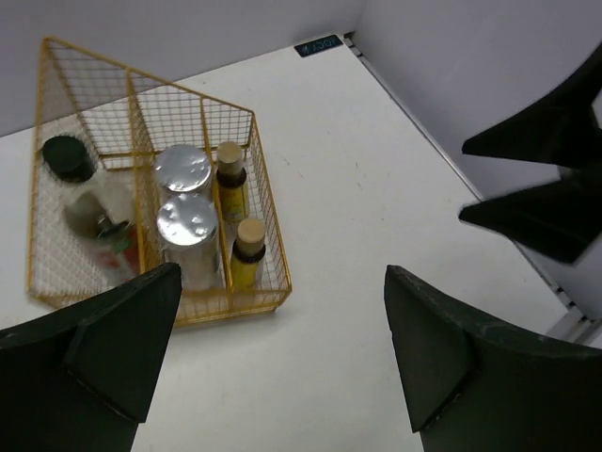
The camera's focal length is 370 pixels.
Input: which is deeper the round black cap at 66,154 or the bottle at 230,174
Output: the bottle
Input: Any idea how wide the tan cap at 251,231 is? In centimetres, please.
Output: 2.6 cm
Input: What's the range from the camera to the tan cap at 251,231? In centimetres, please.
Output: 36.3 cm
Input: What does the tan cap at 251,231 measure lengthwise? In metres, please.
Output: 0.038 m
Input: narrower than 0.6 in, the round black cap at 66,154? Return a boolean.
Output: false
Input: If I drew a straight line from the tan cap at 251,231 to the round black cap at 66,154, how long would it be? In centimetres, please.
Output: 16.8 cm
